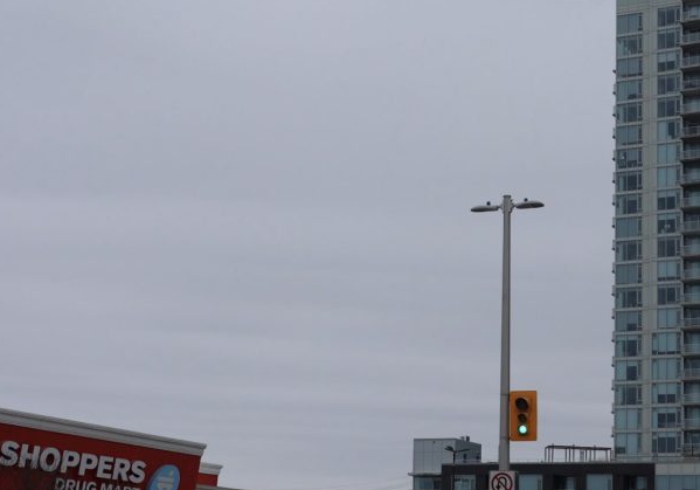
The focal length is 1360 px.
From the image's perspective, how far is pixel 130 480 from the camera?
72958mm

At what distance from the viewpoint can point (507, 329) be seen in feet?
107

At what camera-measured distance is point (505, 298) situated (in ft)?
109

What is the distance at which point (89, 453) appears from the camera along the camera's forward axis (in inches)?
2752

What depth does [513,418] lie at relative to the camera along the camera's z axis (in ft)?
99.9

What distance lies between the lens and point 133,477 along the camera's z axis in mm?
73152

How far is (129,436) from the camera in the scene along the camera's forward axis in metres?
72.8
